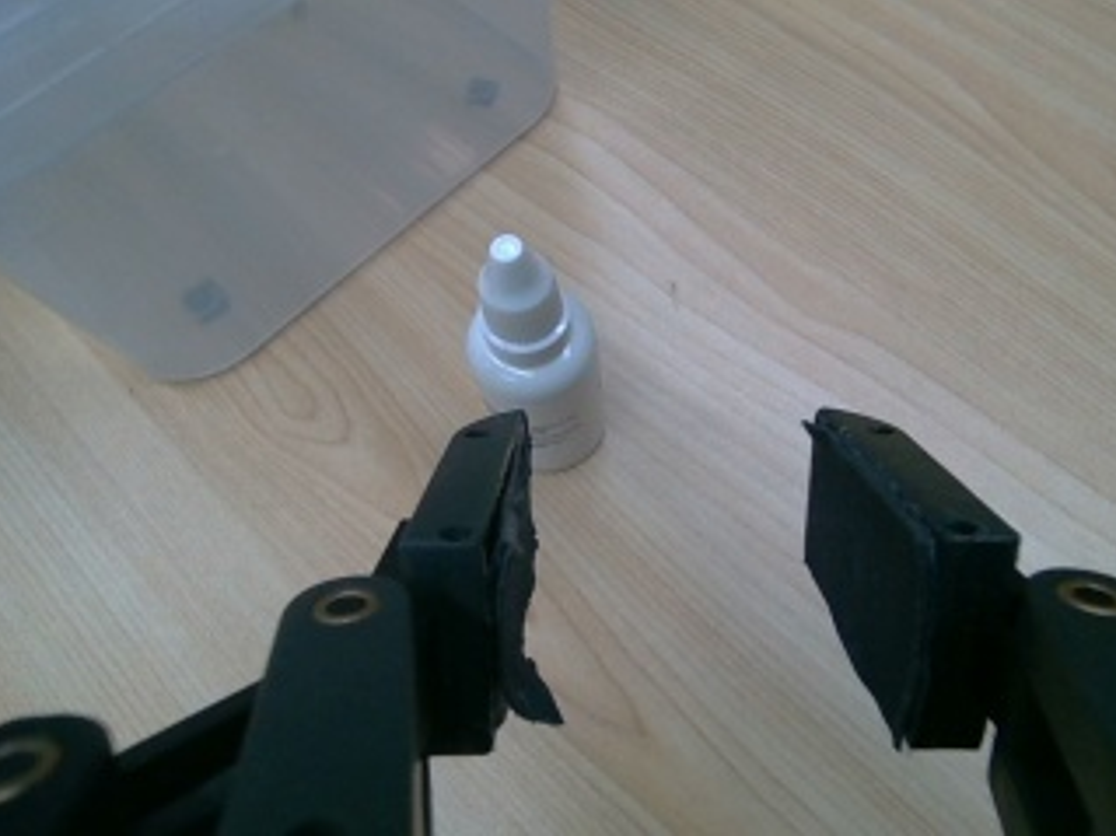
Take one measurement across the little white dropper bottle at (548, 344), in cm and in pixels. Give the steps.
Real size ≈ 2.9 cm
Edges: (475, 376), (591, 327)
Size in pixels = √((591 − 475)² + (376 − 327)²) = 126 px
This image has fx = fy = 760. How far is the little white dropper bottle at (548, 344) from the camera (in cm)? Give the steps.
Depth = focal length × real size ÷ size in pixels = 760 × 2.9 ÷ 126 = 17.5 cm
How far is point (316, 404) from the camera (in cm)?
22.6
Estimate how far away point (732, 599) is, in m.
0.20
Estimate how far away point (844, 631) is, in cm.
9.3
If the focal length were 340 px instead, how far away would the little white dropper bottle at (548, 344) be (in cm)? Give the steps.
Depth = focal length × real size ÷ size in pixels = 340 × 2.9 ÷ 126 = 7.8 cm
